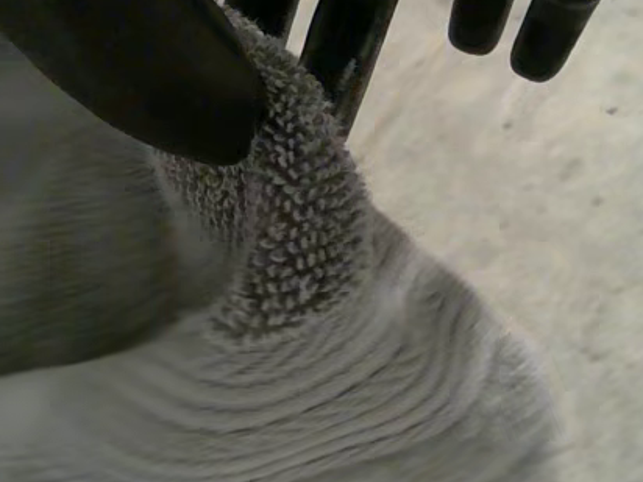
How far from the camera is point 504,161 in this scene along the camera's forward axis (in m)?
0.692

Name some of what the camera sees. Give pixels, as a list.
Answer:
- towel (114, 406)

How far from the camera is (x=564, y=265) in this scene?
0.623 metres

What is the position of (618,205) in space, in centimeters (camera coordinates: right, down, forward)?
(30.6, -3.8, 64.5)

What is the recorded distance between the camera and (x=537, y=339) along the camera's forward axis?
0.593 meters

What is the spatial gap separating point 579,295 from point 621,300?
0.037 m

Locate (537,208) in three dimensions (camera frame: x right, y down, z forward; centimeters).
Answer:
(22.7, -3.5, 65.7)

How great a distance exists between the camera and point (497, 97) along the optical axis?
28.94 inches

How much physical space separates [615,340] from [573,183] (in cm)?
17.5

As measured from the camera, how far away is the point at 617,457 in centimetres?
53.4

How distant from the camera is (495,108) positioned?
72.8 cm

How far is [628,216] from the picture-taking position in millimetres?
637

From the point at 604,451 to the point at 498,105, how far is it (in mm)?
391

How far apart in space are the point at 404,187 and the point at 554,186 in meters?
0.159

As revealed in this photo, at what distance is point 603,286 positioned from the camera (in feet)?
1.990
